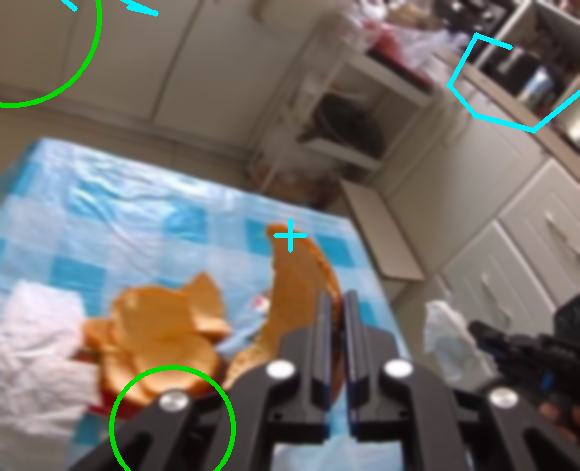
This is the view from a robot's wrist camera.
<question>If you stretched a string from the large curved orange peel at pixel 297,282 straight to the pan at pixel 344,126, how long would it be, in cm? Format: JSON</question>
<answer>{"result_cm": 101.0}</answer>
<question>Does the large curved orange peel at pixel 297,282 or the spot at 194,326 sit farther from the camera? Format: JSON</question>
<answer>{"result": "spot at 194,326"}</answer>
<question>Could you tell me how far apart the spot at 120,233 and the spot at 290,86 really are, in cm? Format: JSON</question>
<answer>{"result_cm": 88.6}</answer>
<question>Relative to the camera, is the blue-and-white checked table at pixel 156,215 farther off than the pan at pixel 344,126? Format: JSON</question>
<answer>{"result": false}</answer>
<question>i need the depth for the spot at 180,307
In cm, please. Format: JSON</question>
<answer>{"result_cm": 26.6}</answer>
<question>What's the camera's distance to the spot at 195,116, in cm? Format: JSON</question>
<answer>{"result_cm": 108.9}</answer>
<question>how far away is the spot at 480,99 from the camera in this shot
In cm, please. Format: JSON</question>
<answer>{"result_cm": 80.9}</answer>
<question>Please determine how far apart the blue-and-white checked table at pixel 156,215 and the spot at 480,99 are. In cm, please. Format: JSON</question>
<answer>{"result_cm": 89.9}</answer>
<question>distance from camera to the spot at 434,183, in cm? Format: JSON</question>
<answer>{"result_cm": 93.8}</answer>
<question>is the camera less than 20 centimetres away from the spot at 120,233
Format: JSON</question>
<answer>{"result": false}</answer>
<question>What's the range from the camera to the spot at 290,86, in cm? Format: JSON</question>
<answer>{"result_cm": 105.1}</answer>
